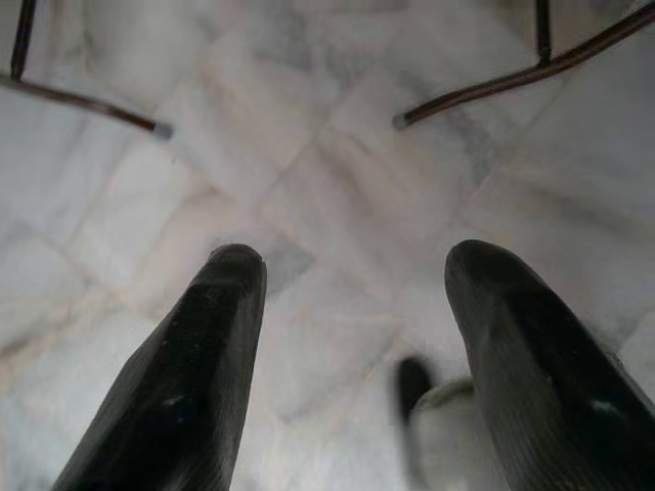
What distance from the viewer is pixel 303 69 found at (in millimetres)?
763

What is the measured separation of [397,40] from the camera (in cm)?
77.5

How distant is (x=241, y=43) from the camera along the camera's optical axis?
0.797 m

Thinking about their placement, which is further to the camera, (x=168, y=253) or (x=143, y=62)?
(x=143, y=62)

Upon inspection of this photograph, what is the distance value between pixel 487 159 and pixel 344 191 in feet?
0.806

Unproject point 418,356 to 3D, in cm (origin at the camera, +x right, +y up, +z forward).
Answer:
(13.5, -17.3, 64.6)

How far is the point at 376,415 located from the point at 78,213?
62.9 centimetres

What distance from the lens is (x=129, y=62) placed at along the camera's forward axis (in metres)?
0.812

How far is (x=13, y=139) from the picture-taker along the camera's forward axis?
0.813 meters

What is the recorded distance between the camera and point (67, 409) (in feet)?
2.253

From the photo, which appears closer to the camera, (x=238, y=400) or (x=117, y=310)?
(x=238, y=400)

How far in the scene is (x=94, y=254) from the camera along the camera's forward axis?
28.67 inches

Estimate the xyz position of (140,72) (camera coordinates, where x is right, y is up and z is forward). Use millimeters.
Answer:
(-371, 339, 806)

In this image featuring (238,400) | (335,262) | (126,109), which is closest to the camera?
(238,400)

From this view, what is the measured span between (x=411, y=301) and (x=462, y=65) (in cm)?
44.3

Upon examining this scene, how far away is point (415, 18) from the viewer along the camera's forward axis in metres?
0.792

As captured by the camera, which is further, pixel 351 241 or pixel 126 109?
pixel 126 109

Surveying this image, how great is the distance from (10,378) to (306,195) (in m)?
0.591

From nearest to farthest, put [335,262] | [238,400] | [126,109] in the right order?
[238,400]
[335,262]
[126,109]

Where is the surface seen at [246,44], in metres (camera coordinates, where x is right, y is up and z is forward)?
(-0.163, 0.387, 0.795)

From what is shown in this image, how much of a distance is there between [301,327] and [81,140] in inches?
21.97

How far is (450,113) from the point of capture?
72.0 cm

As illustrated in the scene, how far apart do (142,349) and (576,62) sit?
0.634 m
